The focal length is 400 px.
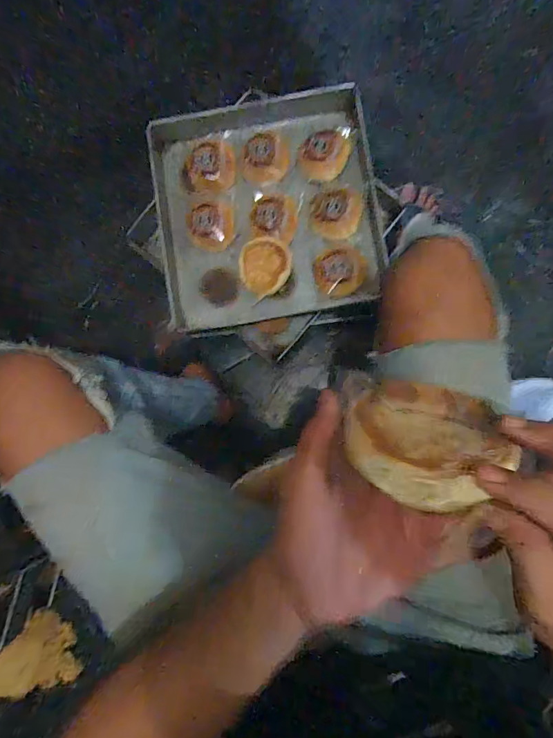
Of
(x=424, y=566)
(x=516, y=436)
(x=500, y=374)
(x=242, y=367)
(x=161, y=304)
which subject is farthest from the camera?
(x=242, y=367)

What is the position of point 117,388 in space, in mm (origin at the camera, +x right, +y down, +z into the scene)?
(-206, 24, 525)

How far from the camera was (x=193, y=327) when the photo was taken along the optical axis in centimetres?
78.6

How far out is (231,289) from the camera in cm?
80.3

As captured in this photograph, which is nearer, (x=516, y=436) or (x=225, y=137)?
(x=516, y=436)

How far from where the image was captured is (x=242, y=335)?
828 millimetres

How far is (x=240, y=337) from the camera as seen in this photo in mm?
829

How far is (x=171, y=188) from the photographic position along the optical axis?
821 millimetres

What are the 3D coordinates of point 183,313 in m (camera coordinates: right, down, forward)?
(-0.180, -0.108, 0.780)

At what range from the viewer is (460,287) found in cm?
43.3

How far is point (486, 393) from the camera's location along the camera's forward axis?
42.0 cm

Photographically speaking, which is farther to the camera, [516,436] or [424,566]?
[424,566]

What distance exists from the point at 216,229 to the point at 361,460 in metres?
0.66

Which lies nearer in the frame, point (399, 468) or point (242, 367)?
point (399, 468)

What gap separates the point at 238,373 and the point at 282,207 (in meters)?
0.34

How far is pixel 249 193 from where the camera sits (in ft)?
2.58

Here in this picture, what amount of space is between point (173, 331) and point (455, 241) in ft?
1.70

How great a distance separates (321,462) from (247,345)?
0.61 metres

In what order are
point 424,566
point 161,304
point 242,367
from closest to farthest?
point 424,566 < point 161,304 < point 242,367

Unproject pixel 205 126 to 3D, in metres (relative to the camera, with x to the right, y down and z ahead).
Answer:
(-0.146, -0.501, 0.830)

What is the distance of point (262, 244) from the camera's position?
734 mm

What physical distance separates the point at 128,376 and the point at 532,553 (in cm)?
51.3

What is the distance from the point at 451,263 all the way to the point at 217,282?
47.7 centimetres
